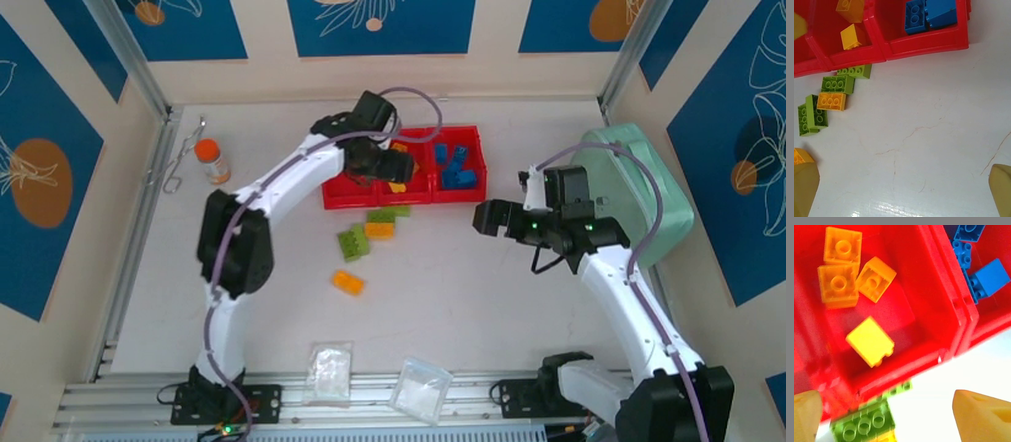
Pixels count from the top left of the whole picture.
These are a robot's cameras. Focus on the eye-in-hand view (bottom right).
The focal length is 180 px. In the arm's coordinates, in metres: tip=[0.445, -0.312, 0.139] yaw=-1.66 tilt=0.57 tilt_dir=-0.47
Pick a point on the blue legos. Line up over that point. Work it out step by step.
Blue legos: pixel (990, 279)
Where the gripper would land: (867, 375)
Error right in the picture ≈ 0.144 m
Error up in the picture ≈ 0.104 m
Picture right, in the arm's axes = (cos(yaw), sin(yaw)) = (cos(-1.66), sin(-1.66)) = (-0.089, -0.996)
Picture up, in the arm's axes = (-sin(yaw), cos(yaw)) = (0.996, -0.089)
Move = error right × picture right + error up × picture up = 0.144 × (-0.089, -0.996) + 0.104 × (0.996, -0.089) = (0.091, -0.153) m
New position = tip + move = (0.445, -0.312) + (0.091, -0.153) = (0.536, -0.465) m
Length of the move = √(0.091² + (-0.153)²) = 0.178 m
Lined up before the move (within 0.02 m)? 0.178 ≥ 0.02, so no
